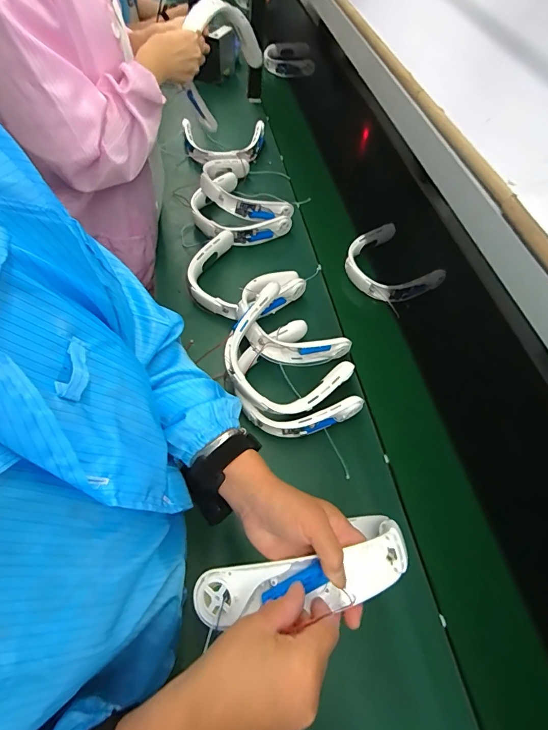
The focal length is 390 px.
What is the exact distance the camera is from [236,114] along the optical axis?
55.19 inches

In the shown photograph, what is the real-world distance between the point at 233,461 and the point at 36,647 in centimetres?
20.1

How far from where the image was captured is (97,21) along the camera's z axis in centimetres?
58.7

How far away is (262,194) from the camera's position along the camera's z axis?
1095 mm

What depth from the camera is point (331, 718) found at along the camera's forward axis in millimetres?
485

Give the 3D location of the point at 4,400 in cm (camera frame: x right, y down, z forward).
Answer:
(-13.5, 1.8, 19.5)

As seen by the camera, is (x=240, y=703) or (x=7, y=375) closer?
(x=7, y=375)

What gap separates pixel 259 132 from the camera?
120.9cm

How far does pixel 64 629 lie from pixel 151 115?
29.17 inches

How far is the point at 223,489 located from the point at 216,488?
1.4 centimetres

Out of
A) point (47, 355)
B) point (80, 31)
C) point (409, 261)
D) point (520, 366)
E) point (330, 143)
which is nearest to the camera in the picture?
point (47, 355)

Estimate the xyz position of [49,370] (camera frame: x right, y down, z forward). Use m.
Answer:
(-0.137, 0.004, 0.237)

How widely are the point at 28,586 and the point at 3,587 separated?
0.01 metres

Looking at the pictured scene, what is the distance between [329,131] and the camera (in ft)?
7.02

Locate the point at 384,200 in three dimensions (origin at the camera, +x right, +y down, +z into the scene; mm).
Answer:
(543, -808, 1908)

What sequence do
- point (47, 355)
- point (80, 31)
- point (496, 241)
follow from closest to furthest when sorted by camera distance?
point (47, 355) < point (496, 241) < point (80, 31)

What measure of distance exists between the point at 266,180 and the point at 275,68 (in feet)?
2.65

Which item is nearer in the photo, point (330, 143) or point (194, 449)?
point (194, 449)

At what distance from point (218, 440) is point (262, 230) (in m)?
0.72

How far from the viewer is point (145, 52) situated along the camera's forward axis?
630 mm

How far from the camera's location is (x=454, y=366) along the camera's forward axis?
93.1 cm

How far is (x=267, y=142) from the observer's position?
1255 millimetres
